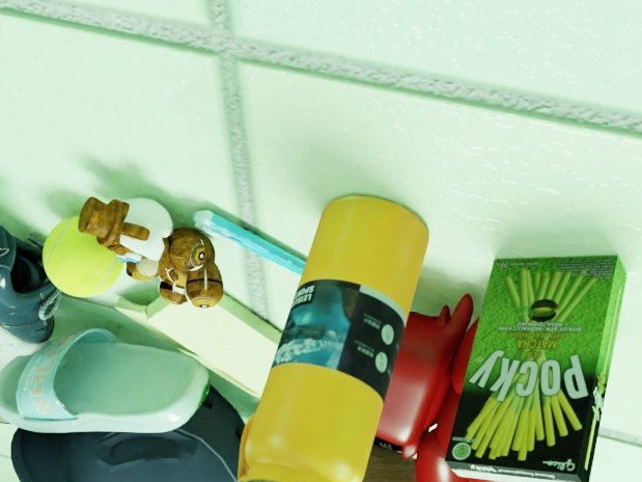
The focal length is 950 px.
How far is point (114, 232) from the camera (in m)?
0.683
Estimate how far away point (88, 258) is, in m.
0.734
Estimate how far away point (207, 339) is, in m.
0.865
